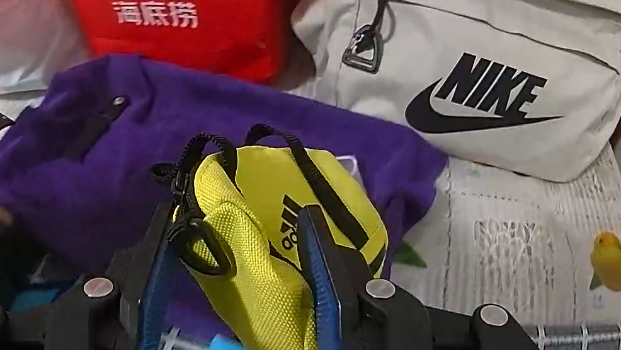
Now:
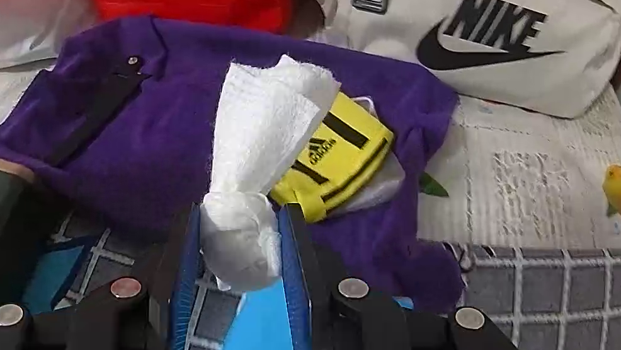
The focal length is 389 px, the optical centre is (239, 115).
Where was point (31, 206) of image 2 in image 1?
[8, 248]
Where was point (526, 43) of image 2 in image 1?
[522, 108]
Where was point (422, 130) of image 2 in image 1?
[405, 200]
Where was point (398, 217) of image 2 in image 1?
hidden
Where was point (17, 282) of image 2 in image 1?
out of view
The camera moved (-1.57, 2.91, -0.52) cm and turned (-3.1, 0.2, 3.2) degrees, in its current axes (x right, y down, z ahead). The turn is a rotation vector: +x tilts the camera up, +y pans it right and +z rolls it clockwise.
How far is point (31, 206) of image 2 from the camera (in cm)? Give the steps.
Match in image 1: (8, 248)
Lens distortion: too large to triangulate
Depth: about 25.2 cm
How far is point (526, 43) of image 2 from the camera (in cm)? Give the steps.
Match in image 1: (522, 108)
Lens distortion: too large to triangulate
Depth: about 26.0 cm
